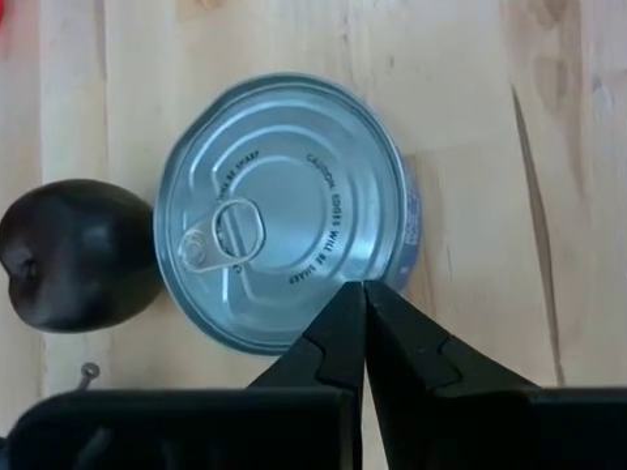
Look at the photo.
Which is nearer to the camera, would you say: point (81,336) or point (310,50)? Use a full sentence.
Looking at point (81,336) and point (310,50), what sits nearer the lens is point (310,50).
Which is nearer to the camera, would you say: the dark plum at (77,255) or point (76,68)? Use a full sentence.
Looking at the dark plum at (77,255) and point (76,68), what sits nearer the lens is the dark plum at (77,255).
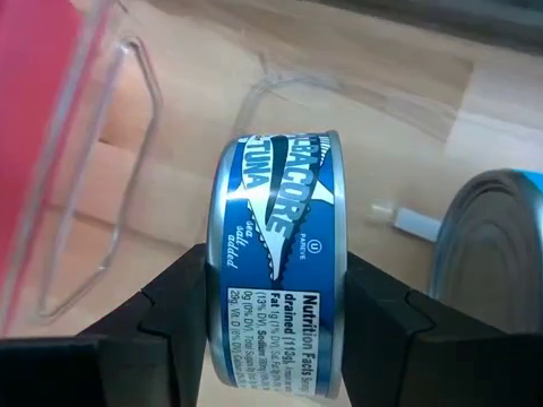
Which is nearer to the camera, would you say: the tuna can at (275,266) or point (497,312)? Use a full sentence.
Looking at the tuna can at (275,266) and point (497,312), what sits nearer the lens is the tuna can at (275,266).
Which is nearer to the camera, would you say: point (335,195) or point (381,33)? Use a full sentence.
Looking at point (335,195) and point (381,33), what sits nearer the lens is point (335,195).
